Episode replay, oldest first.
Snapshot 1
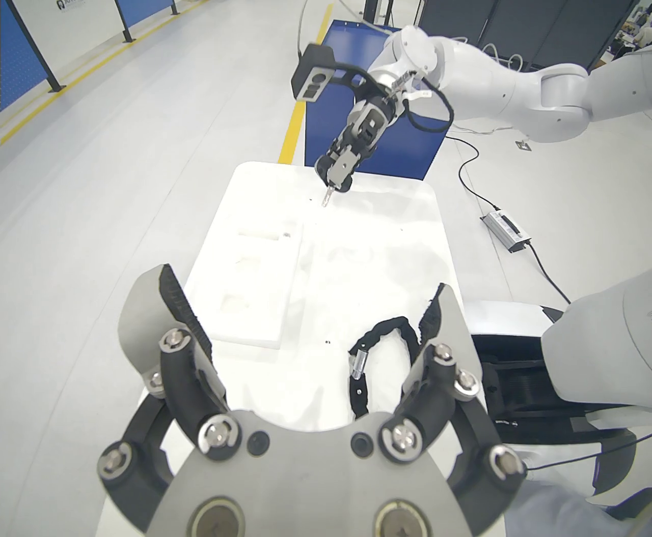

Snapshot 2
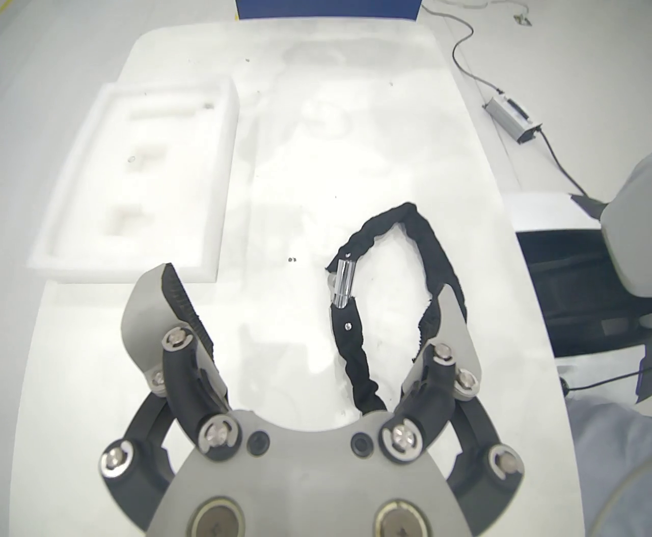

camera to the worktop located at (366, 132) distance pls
~36.1 cm

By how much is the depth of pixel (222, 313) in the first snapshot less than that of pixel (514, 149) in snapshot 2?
71.3 cm

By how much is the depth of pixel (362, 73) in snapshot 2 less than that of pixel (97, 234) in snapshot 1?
89.3 cm

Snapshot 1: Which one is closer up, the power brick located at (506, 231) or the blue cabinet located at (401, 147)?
The blue cabinet

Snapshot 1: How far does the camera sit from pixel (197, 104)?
~208.5 cm

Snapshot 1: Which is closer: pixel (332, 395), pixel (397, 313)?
Pixel (332, 395)

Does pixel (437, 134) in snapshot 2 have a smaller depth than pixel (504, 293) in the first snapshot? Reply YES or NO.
YES

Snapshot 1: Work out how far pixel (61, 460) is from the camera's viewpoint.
~77.0 cm

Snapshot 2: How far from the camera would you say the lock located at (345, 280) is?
~24.5 cm

